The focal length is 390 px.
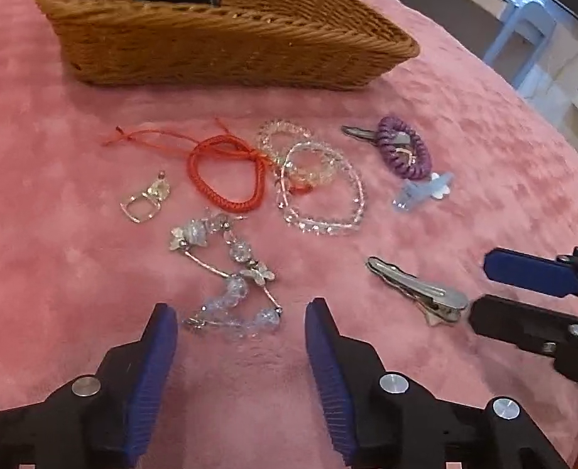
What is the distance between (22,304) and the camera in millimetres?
111

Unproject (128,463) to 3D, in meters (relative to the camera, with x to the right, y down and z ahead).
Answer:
(-0.030, 0.046, 0.062)

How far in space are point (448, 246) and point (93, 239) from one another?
0.193m

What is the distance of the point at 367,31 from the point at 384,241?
0.728ft

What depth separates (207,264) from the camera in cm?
15.3

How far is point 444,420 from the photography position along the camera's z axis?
0.071m

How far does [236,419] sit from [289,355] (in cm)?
3.3

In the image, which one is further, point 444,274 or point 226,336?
point 444,274

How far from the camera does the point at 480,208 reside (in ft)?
0.887

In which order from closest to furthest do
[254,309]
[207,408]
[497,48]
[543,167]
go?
[207,408] < [254,309] < [543,167] < [497,48]

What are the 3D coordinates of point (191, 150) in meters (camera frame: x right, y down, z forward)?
(-0.050, -0.043, 0.193)

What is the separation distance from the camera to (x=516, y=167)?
1.196 feet

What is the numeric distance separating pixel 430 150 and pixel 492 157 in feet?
0.344

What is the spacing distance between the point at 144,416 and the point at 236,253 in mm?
92

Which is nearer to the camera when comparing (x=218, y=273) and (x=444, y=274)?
(x=218, y=273)

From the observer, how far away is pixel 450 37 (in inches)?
30.07

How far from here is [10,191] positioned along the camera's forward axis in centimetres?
13.5

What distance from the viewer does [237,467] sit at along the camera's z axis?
10.8cm

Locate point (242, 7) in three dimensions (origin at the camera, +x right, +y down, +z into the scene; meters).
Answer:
(-0.042, -0.228, 0.339)

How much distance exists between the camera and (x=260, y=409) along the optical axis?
124mm

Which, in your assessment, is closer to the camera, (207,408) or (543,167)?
(207,408)

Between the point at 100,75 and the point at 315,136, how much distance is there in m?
0.140

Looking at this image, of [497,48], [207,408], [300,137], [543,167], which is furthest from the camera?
[497,48]
